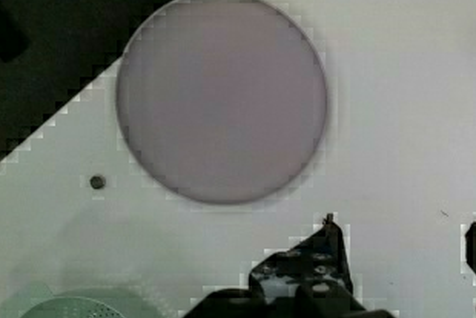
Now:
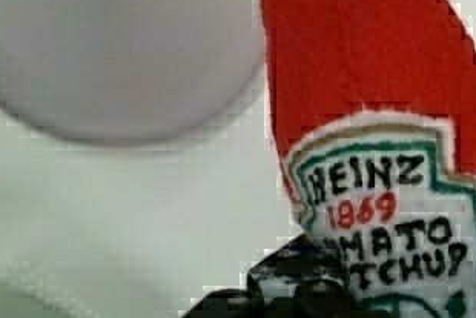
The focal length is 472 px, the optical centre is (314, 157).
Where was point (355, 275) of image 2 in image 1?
moved
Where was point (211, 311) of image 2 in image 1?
on the gripper
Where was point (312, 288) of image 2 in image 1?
on the gripper
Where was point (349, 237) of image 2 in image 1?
moved
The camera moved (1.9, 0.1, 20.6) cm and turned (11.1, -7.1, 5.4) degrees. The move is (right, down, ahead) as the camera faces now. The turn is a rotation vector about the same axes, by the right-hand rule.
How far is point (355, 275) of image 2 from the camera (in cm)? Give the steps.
Same point in image 1: it moved, so can't triangulate
Depth ≈ 11.7 cm
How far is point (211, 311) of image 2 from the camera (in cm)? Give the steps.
Same point in image 1: it moves with the camera, so can't triangulate
Depth ≈ 9.9 cm
